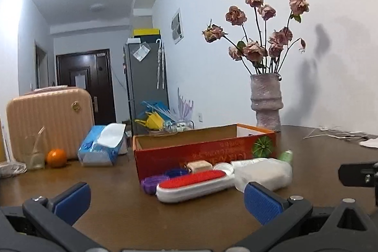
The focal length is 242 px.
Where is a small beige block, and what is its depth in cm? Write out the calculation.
Pixel: (199, 166)
Edges: (187, 168), (211, 163)
Span in the image = √((211 - 187)² + (168 - 163)²) = 25 px
True span ≈ 4.9 cm
Distance = focal length × true span / span in the image = 242 × 4.9 / 25 = 47.4 cm
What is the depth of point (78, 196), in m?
0.12
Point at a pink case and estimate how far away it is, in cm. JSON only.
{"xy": [50, 126], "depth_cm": 72.0}
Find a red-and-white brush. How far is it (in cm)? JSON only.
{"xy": [192, 186], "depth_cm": 38.1}
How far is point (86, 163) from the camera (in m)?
0.67
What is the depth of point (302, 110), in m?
0.97
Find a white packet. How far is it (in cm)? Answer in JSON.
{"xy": [265, 174], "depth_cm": 36.3}
